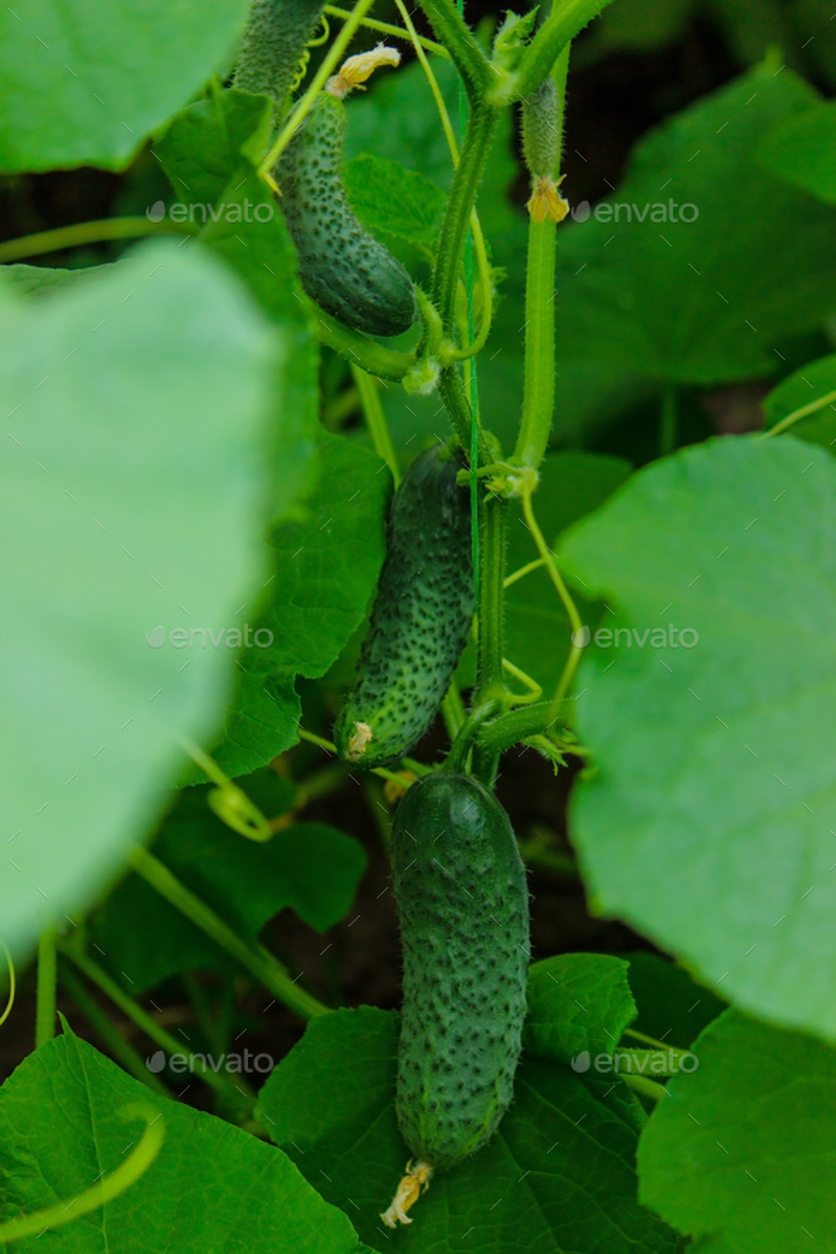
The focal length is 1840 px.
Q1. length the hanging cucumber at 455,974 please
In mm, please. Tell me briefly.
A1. 115 millimetres end to end.

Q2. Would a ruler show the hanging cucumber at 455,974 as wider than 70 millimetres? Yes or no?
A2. No

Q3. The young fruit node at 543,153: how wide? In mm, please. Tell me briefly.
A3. Around 9 millimetres, I'd say.

